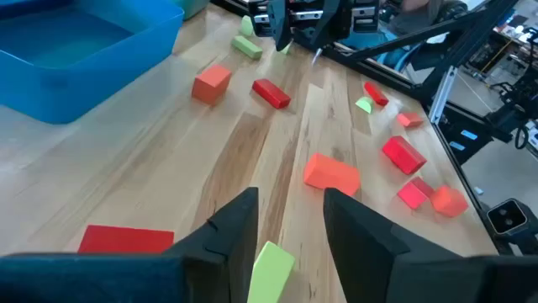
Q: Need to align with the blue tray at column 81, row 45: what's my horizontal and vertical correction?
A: Left 0.265 m, then up 0.068 m
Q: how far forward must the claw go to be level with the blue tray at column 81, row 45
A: 0.290 m
